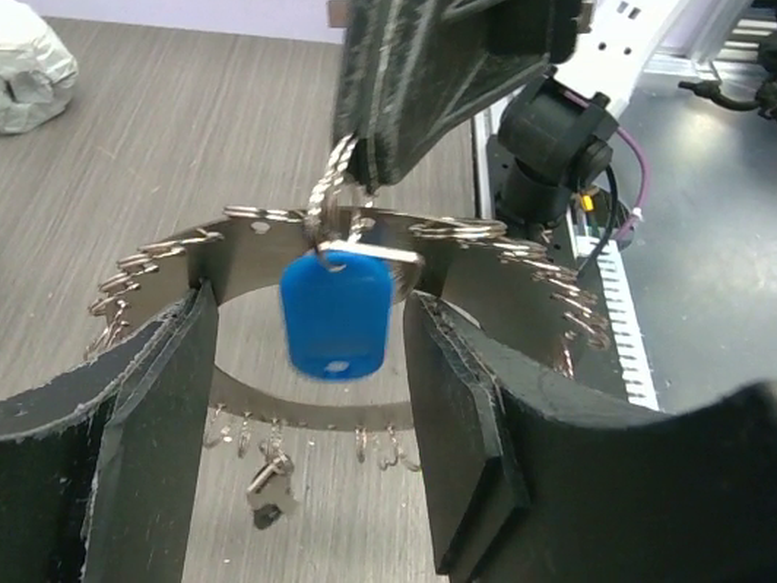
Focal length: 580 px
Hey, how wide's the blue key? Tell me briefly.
2.3 centimeters, roughly.
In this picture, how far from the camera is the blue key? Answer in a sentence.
I'd say 12.0 centimeters.
